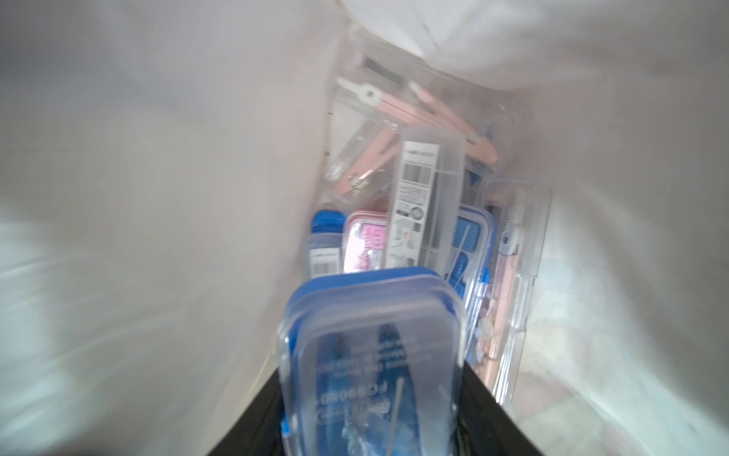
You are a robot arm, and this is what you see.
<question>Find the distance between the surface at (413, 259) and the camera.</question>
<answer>Around 154 mm.</answer>
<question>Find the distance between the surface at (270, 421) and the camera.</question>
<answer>Around 61 mm.</answer>
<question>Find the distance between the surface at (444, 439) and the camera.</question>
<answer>Around 64 mm.</answer>
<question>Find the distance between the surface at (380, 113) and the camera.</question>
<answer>Around 179 mm.</answer>
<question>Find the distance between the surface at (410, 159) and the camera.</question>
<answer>Around 148 mm.</answer>
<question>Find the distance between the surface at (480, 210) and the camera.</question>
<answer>Around 148 mm.</answer>
